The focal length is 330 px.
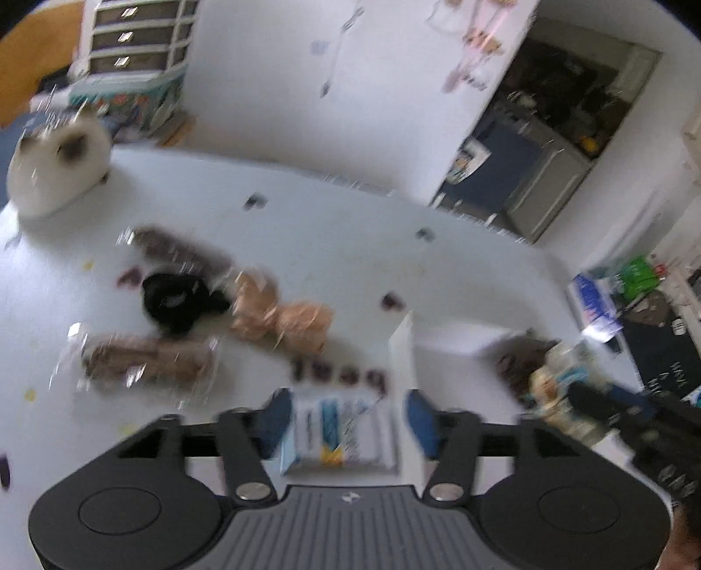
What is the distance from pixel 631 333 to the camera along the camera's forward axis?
4.234 ft

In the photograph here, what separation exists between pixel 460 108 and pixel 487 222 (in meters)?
0.73

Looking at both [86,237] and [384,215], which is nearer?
[86,237]

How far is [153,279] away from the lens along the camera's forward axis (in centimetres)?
26.1

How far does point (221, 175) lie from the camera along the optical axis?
429 mm

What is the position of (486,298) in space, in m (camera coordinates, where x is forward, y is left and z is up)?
(0.451, -0.200, 0.032)

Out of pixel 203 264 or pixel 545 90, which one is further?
pixel 545 90

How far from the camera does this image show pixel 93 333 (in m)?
0.24

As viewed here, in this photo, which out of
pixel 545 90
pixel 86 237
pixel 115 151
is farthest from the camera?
pixel 545 90

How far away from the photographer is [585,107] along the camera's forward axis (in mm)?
1842

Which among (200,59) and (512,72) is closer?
(200,59)

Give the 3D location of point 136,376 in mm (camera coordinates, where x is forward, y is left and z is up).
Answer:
(231, 181, -48)

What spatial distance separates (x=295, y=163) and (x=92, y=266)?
3.750 ft

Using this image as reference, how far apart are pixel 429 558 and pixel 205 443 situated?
68 mm

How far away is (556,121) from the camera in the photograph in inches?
84.36

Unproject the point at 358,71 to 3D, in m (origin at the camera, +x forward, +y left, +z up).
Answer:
(0.940, -0.031, 0.904)

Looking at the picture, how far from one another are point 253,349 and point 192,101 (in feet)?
4.05

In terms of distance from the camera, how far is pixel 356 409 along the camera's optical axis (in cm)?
28.6

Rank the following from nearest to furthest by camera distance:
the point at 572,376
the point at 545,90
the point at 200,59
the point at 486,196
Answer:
the point at 572,376
the point at 200,59
the point at 486,196
the point at 545,90

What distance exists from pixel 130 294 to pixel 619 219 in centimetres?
212.6

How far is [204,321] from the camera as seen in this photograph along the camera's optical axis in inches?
11.33

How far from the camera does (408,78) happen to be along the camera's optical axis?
3.154 ft

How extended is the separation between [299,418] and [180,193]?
33.7 cm
